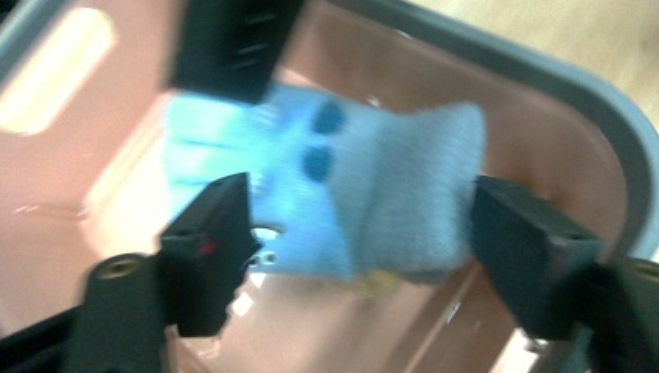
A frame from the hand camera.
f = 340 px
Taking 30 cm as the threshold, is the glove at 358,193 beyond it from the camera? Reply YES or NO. NO.
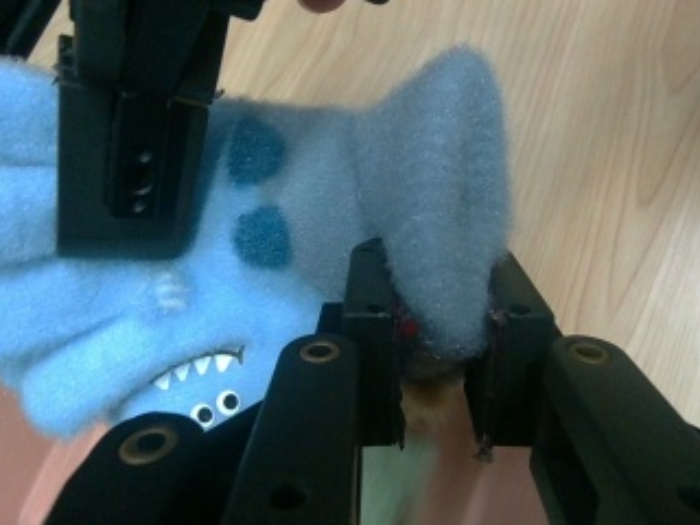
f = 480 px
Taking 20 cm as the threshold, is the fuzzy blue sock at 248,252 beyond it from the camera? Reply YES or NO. NO.
